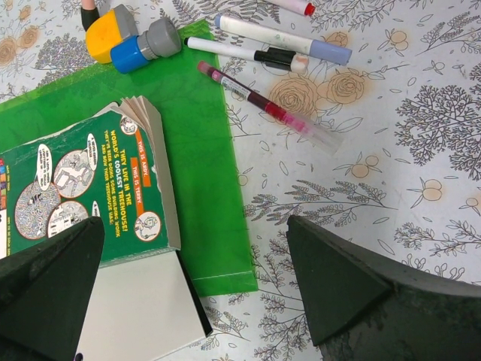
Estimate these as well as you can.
How far are you from the book at <88, 172>? Measure from the fingertips. In cm, please.
16.9
Euclidean distance, fingertips → the yellow block (cm)?
25.9
Tell me how much farther the gripper must advance to line up with the green sheet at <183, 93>. In cm, please.
18.0
left or right for the green sheet
left
